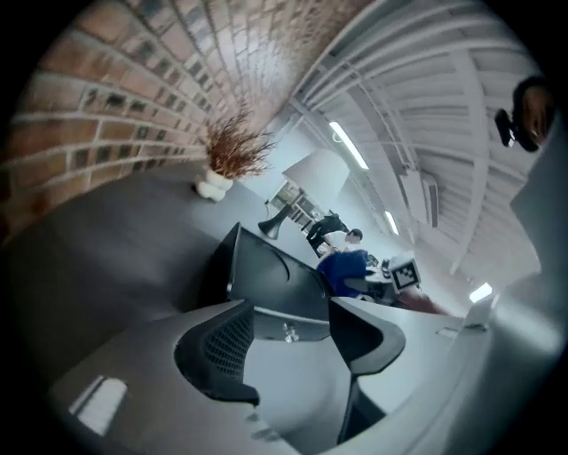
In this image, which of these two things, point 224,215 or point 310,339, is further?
point 224,215

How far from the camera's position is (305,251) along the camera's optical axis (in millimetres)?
678

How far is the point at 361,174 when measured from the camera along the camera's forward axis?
10.395ft

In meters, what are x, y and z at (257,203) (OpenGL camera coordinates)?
(-0.162, 0.138, -0.721)

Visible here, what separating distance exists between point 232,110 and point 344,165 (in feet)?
2.754

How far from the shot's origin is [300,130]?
289.2cm

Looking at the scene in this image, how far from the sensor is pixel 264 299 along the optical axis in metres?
0.147

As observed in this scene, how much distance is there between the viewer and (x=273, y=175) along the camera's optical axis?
10.910 feet

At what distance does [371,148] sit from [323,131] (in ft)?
3.688

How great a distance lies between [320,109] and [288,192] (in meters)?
2.211

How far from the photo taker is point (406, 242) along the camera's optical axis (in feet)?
10.957

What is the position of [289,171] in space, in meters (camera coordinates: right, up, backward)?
(0.008, 0.181, -0.405)

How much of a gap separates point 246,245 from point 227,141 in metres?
0.267

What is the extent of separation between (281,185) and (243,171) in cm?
325.3

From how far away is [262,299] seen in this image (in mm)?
146

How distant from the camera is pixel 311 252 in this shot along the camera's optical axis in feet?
2.452

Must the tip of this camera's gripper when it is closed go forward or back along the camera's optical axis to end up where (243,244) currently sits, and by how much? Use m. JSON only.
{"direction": "forward", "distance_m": 0.090}

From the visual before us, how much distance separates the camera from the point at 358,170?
310.4cm

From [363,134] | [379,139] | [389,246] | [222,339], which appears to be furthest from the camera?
[389,246]

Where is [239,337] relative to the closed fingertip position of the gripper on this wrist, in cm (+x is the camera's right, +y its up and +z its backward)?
(-4.7, -3.4, 2.3)

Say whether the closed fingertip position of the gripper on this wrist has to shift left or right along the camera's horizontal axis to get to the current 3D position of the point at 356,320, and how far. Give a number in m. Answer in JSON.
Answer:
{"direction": "right", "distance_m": 0.037}

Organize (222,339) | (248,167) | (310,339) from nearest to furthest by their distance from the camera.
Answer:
(222,339) < (310,339) < (248,167)

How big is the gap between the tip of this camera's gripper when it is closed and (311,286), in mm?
151

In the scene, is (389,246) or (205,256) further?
(389,246)

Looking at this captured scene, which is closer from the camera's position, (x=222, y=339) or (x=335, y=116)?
(x=222, y=339)

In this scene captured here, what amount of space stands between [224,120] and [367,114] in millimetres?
2155

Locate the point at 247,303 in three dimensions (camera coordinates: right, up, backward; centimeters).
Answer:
(-3.4, -6.4, -10.4)
